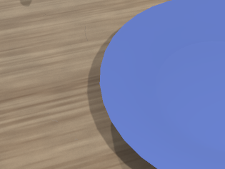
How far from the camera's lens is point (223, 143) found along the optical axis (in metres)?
0.29

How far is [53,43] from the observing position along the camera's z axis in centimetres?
36.6

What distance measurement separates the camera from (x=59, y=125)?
30.9 centimetres

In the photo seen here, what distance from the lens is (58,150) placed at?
0.967ft

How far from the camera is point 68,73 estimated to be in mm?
344
